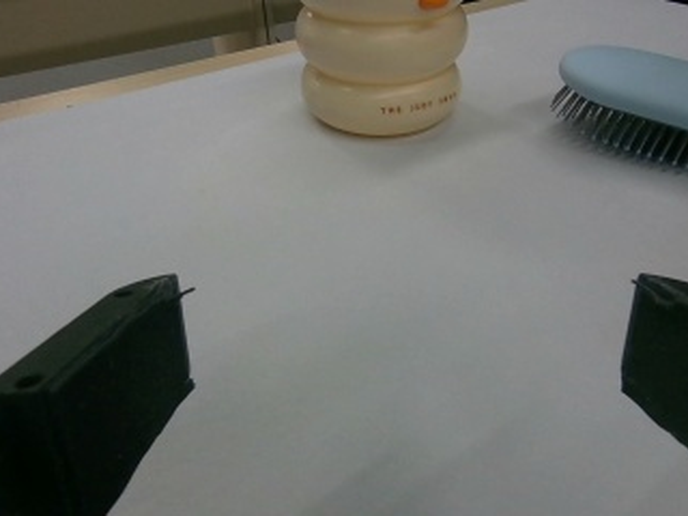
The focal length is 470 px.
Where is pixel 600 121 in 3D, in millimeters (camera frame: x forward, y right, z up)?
(276, 157, 83)

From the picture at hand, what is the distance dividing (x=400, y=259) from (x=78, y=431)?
0.158m

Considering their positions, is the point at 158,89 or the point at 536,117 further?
the point at 158,89

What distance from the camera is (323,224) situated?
228 mm

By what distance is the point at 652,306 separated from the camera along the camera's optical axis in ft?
0.262

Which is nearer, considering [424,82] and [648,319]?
[648,319]

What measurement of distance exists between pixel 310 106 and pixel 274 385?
0.635ft

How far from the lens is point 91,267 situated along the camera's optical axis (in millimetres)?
210

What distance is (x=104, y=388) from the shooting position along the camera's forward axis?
0.227 feet

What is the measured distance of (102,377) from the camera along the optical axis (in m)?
0.069

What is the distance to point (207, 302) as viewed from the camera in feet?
0.630

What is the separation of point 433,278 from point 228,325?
0.280 feet

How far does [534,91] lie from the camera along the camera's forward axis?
0.338m

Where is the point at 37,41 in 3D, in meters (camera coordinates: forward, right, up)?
(1.355, -0.864, 0.611)

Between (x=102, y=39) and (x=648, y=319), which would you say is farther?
(x=102, y=39)

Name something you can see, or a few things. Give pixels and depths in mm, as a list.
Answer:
- brush [665,91]: 239 mm

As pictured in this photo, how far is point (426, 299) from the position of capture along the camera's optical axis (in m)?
0.188

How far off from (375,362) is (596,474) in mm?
76
